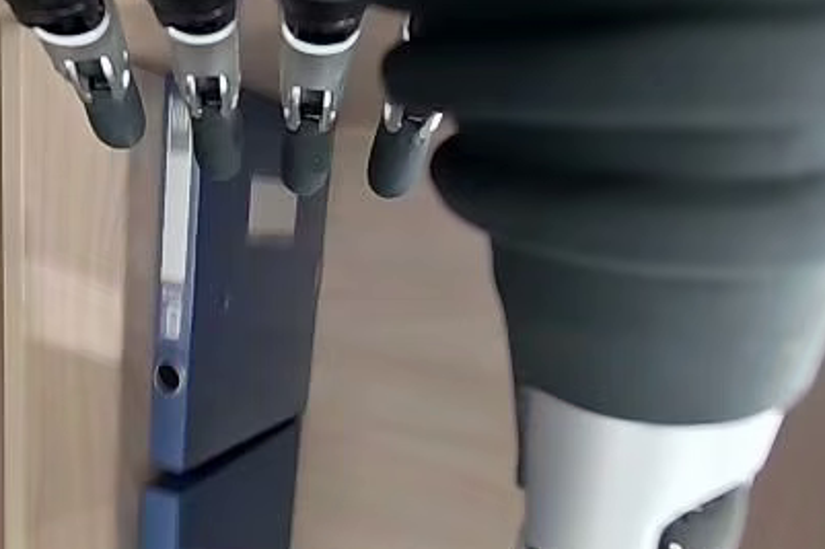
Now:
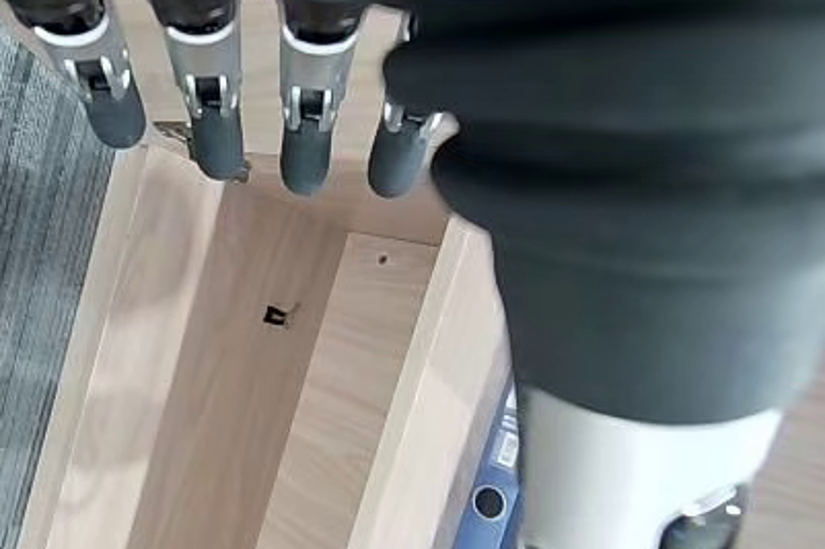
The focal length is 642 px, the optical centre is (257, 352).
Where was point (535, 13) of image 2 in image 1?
on the gripper
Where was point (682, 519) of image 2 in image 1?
on the gripper
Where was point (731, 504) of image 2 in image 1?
on the gripper
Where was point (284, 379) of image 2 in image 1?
[2, 296]
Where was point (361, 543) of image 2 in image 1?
[26, 459]
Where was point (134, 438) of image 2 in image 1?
out of view
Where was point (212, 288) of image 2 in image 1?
out of view
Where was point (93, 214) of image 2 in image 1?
out of view
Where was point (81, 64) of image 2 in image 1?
on the gripper
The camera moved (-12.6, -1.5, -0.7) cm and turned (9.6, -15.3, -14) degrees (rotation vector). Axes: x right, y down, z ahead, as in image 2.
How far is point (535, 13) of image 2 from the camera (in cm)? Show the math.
In image 1: it moves with the camera, so can't triangulate
Depth ≈ 5.2 cm
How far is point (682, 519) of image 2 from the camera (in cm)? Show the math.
In image 1: it moves with the camera, so can't triangulate
Depth ≈ 7.0 cm
